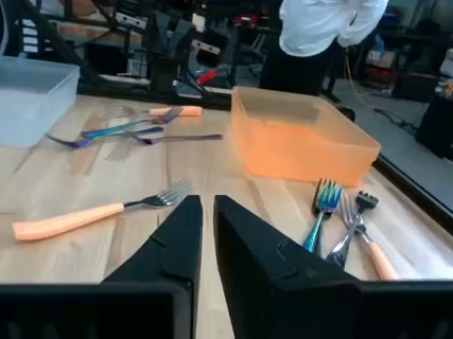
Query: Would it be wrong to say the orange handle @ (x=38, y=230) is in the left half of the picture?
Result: no
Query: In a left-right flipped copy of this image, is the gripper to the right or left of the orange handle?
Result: left
